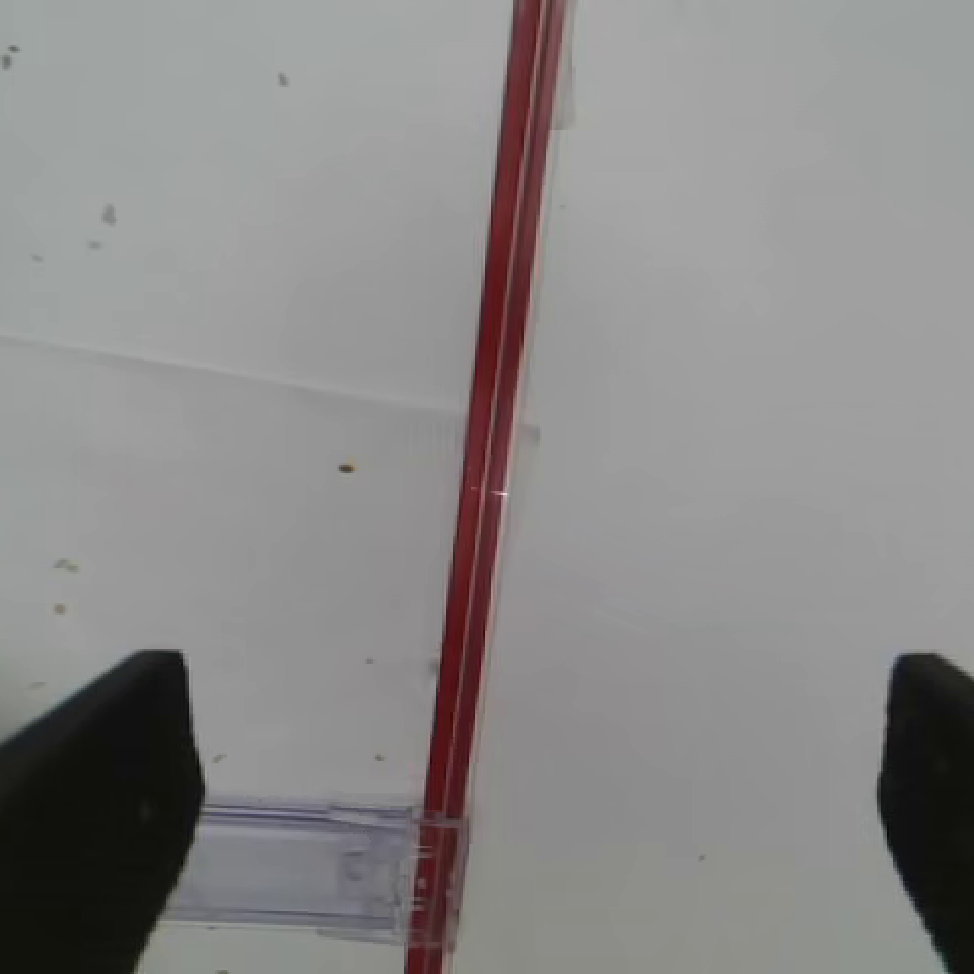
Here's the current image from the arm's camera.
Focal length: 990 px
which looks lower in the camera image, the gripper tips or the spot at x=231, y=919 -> the spot at x=231, y=919
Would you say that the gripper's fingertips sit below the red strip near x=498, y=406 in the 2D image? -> yes
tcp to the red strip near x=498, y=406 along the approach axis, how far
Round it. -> ~0.12m
